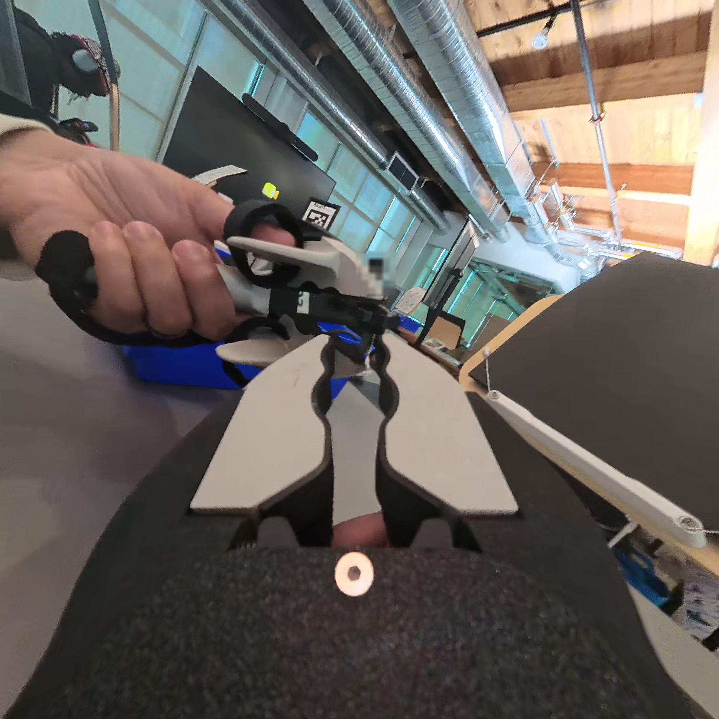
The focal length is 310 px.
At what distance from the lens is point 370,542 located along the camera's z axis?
0.720 ft

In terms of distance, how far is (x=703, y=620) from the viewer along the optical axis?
1457mm

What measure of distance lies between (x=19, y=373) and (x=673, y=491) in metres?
0.535

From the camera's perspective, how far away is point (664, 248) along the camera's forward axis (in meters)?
3.942

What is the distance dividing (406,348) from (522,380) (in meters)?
0.338

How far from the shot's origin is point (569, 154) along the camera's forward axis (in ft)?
12.525

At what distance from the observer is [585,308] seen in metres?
0.444

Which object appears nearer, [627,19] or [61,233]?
[61,233]

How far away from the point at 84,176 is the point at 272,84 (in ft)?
18.133

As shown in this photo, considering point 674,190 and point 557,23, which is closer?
point 557,23

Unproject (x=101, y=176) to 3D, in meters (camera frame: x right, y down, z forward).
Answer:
(-0.135, -0.095, 0.161)

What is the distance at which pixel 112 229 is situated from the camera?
5.75 inches

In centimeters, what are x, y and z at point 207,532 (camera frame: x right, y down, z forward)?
(-2.9, 3.3, 5.8)

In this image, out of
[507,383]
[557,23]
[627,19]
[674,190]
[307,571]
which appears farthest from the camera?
[674,190]

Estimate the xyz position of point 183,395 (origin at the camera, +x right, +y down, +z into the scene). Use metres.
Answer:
(-0.169, 0.036, 0.294)

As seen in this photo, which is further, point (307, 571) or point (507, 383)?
point (507, 383)

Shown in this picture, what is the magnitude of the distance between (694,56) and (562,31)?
0.966 meters

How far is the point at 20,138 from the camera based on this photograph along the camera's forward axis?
0.547ft

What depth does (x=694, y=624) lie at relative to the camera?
4.829 ft

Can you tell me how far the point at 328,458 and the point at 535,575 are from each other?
4.5 centimetres

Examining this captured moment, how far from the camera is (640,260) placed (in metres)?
0.517

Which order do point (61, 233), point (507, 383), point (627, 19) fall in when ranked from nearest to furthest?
point (61, 233) < point (507, 383) < point (627, 19)

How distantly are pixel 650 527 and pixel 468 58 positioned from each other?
3.633 m
